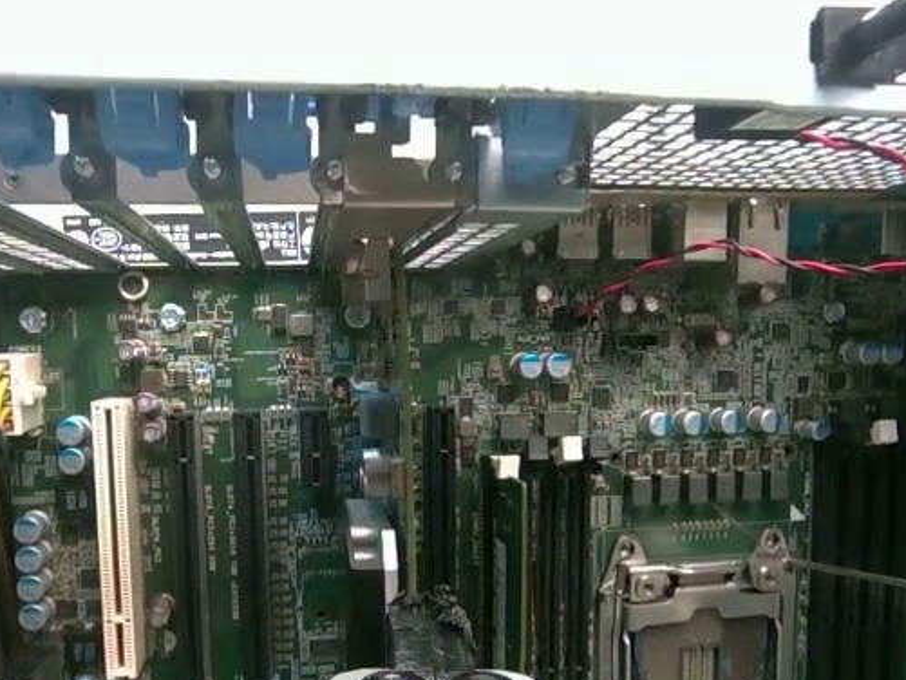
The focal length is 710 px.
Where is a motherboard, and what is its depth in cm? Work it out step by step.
Pixel: (570, 460)
Edges: (13, 494), (814, 484)
Apparent span = √((814 − 13)² + (494 − 484)²) = 801 px
Real span ≈ 27.4 cm
Distance from the camera = focal length × real span ÷ apparent span = 710 × 27.4 ÷ 801 = 24.3 cm
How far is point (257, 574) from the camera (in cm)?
23.3
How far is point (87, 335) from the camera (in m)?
0.22
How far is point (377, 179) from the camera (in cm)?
12.1
